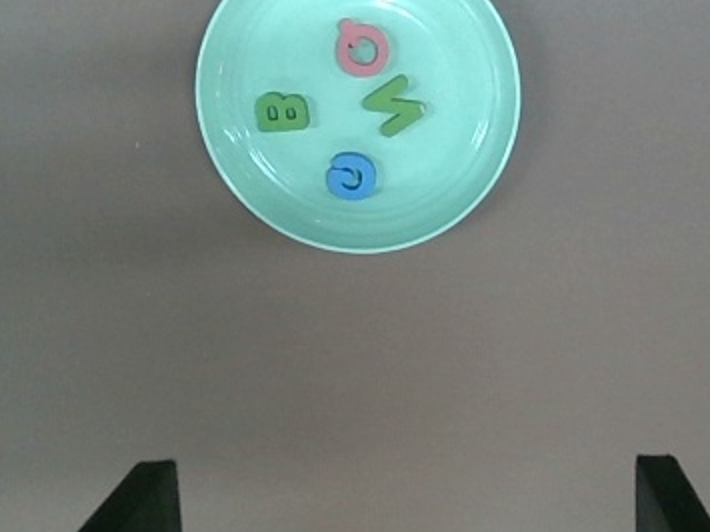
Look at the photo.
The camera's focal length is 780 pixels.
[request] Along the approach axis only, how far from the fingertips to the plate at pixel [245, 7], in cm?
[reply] 32.3 cm
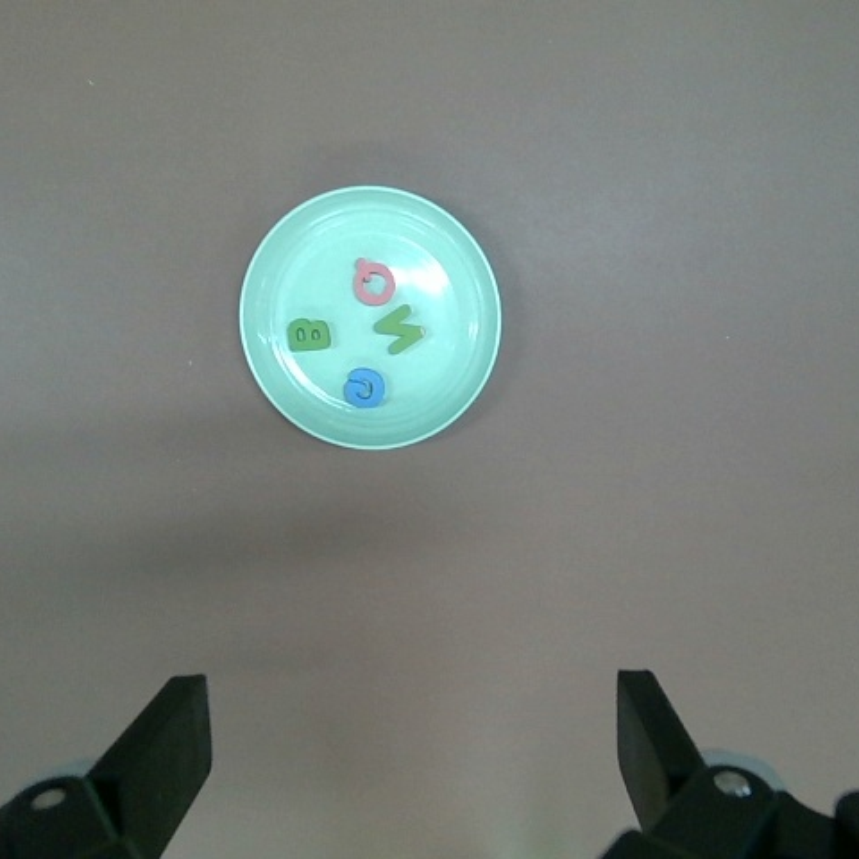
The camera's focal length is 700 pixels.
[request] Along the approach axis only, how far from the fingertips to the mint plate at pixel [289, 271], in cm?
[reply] 39.3 cm
